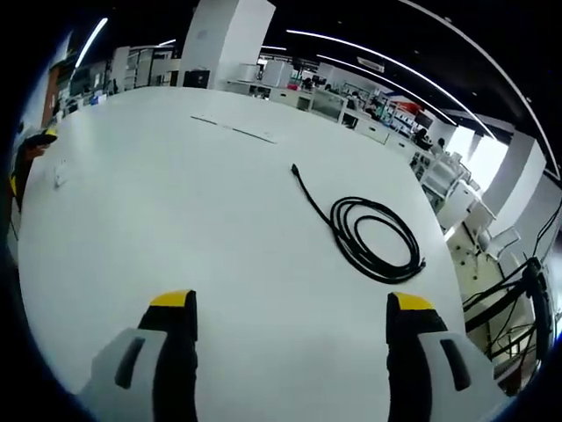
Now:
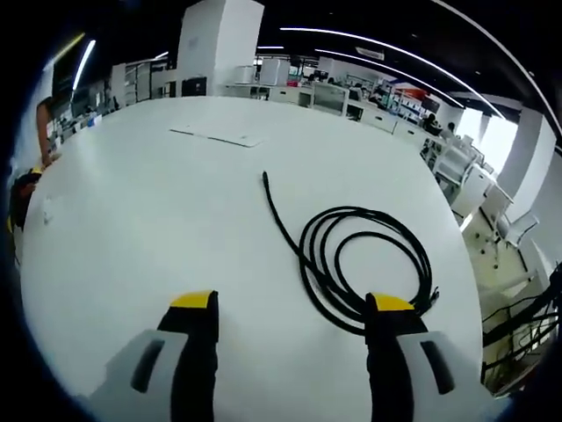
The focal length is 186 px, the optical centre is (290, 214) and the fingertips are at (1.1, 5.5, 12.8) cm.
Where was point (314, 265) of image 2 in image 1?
[343, 233]
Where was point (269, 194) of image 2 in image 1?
[301, 182]
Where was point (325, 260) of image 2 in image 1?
[349, 230]
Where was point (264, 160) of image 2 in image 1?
[288, 155]
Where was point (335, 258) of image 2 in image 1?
[355, 229]
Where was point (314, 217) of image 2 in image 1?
[336, 201]
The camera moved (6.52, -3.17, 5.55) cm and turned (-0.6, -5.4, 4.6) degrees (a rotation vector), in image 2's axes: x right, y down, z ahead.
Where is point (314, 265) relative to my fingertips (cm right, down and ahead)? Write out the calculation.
Same point in image 1: (343, 233)
Lens distortion: small
With the camera's turn undone = (343, 233) rotated by (0.6, 5.4, -4.6) degrees = (364, 226)
Parallax in x = 364 - 314 = 50 px
Pixels from centre = 364 - 290 = 74 px
Depth = (focal length * move right - pixels from centre * move ahead) / parallax = (186 * 6.52 - 74 * 5.55) / 50 = (1212.72 - 410.7) / 50 = 802.02 / 50 = 16.0 cm
Right of the camera = (x - centre x) * depth / focal length = (314 - 290) * 16.0 / 186 = 2.1 cm
Down from the camera = (y - centre y) * depth / focal length = (265 - 214) * 16.0 / 186 = 4.4 cm
From the fingertips = (right, down, depth) - fingertips = (2.1, 4.4, 16.0) - (1.1, 5.5, 12.8) = (1.0, -1.1, 3.2) cm
Would the fingertips close on that exact spot? no
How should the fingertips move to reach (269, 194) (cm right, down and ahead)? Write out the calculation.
Same point in image 1: (301, 182)
Lens distortion: small
With the camera's turn undone = (301, 182) rotated by (0.6, 5.4, -4.6) degrees = (316, 178)
Parallax in x = 316 - 269 = 47 px
Pixels from centre = 316 - 290 = 26 px
Depth = (focal length * move right - pixels from centre * move ahead) / parallax = (186 * 6.52 - 26 * 5.55) / 47 = (1212.72 - 144.3) / 47 = 1068.42 / 47 = 22.7 cm
Right of the camera = (x - centre x) * depth / focal length = (269 - 290) * 22.7 / 186 = -2.6 cm
Down from the camera = (y - centre y) * depth / focal length = (194 - 214) * 22.7 / 186 = -2.4 cm
From the fingertips = (right, down, depth) - fingertips = (-2.6, -2.4, 22.7) - (1.1, 5.5, 12.8) = (-3.7, -7.9, 9.9) cm
Would the fingertips close on that exact spot? no
